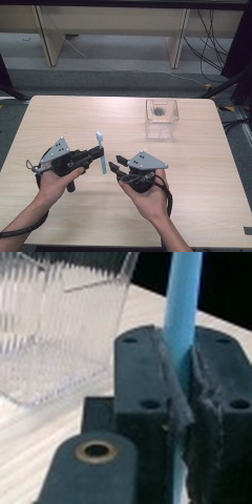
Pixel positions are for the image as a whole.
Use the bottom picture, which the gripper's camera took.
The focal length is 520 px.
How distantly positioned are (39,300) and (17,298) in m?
0.017

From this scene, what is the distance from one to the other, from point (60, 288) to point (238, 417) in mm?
256

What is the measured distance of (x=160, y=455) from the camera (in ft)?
0.257

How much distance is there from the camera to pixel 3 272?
1.040 feet

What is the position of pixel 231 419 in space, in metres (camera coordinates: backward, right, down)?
(-0.076, 0.016, 0.006)

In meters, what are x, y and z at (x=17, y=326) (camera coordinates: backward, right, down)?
(-0.329, -0.069, -0.033)

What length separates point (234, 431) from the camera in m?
0.077

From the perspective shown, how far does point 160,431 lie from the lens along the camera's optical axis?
0.078m

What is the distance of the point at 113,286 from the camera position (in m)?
0.361

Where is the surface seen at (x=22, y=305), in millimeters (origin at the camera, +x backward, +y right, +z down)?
(-319, -64, -46)

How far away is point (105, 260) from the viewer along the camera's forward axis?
386 mm

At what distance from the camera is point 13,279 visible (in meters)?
0.315

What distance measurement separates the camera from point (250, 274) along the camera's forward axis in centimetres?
102.3

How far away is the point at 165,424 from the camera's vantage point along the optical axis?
7.8 cm
